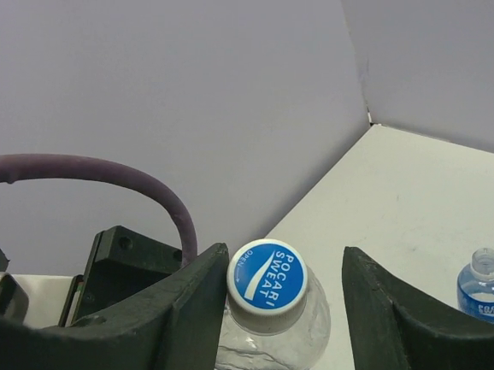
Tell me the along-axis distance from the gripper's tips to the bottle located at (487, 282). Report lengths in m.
Approx. 0.111 m.

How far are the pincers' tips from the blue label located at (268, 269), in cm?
About 1.9 cm from the blue label located at (268, 269).

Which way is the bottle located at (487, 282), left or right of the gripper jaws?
It's right for the bottle located at (487, 282).

